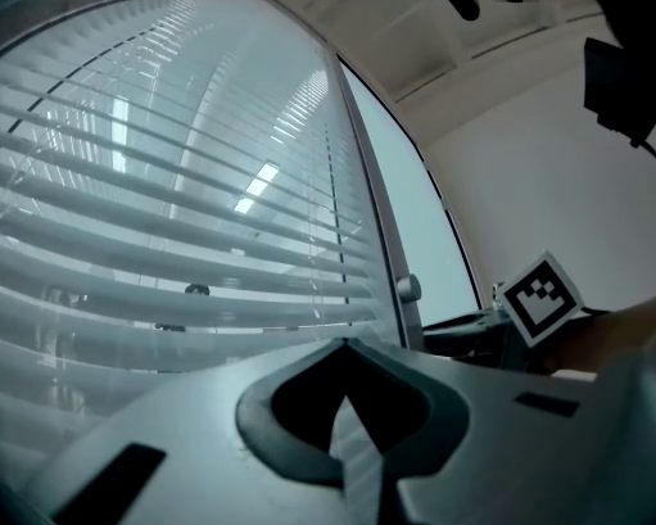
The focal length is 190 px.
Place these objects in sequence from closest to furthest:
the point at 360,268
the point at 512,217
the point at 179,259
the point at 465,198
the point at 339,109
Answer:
1. the point at 179,259
2. the point at 360,268
3. the point at 339,109
4. the point at 512,217
5. the point at 465,198

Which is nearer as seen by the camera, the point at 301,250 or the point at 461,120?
the point at 301,250

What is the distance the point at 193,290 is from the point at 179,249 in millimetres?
30

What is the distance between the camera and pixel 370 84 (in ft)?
2.740

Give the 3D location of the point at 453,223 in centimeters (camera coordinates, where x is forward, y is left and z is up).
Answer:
(97.4, -73.2, 21.7)

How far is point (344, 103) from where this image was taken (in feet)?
1.107

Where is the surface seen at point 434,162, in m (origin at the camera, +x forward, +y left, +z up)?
(1.350, -0.890, 0.841)

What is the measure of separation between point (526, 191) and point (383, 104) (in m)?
1.108

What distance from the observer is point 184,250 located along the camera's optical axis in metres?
0.119

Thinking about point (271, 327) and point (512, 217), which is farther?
point (512, 217)

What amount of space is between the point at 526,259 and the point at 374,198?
4.161ft

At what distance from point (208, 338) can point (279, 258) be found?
7.4cm

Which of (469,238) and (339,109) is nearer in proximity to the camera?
(339,109)

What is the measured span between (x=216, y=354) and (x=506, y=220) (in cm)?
149.9

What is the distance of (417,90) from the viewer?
1.697 m

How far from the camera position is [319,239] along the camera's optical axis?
16.5 centimetres

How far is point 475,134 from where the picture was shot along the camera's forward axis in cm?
109.9

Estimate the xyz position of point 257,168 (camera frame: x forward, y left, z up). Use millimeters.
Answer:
(142, 58, 74)

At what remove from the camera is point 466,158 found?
1.151 meters

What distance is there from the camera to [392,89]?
182.8 cm

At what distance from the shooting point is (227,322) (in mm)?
123

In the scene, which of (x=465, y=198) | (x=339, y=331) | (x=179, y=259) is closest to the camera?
(x=179, y=259)

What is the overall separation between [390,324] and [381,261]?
69mm
